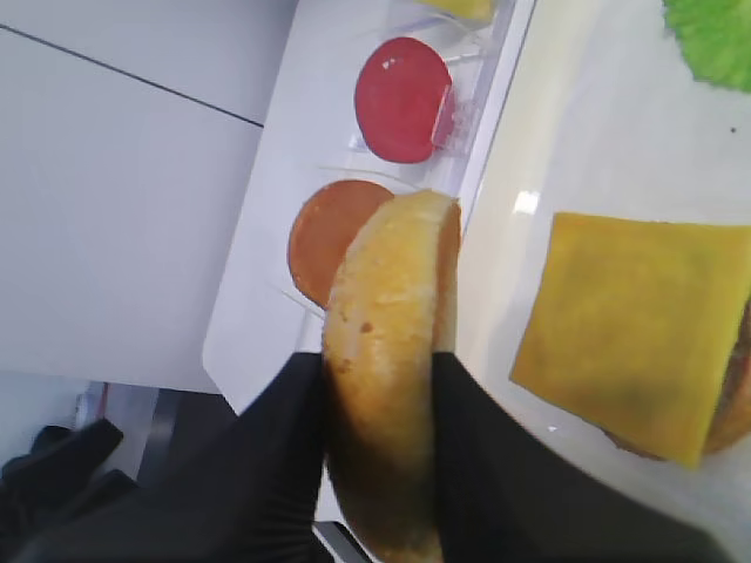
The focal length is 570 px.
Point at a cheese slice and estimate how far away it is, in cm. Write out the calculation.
Location: (631, 333)
Endpoints: (605, 429), (661, 223)
Apparent size = √((661 - 605)² + (429 - 223)²) = 213 px
Physical size ≈ 8.2 cm
Depth = focal length · physical size / apparent size = 570 · 8.2 / 213 = 21.9 cm
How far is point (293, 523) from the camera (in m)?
0.09
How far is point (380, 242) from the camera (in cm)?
12.5
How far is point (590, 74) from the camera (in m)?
0.32
